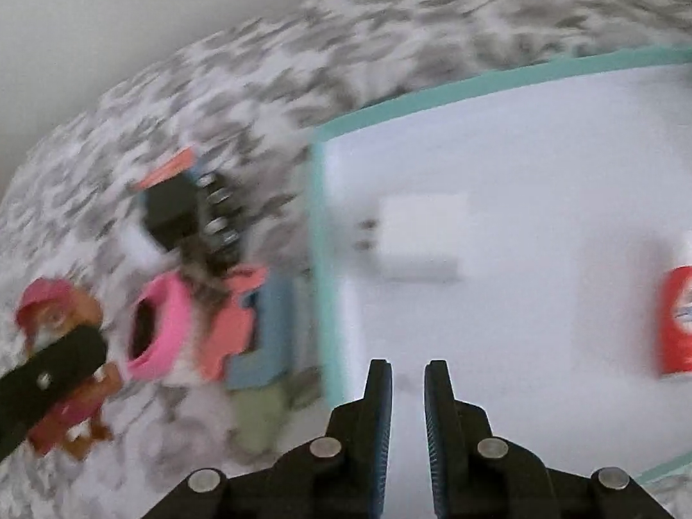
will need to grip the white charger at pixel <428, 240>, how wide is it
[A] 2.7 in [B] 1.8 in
[B] 1.8 in
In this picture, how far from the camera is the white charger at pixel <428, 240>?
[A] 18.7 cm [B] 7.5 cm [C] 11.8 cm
[A] 18.7 cm
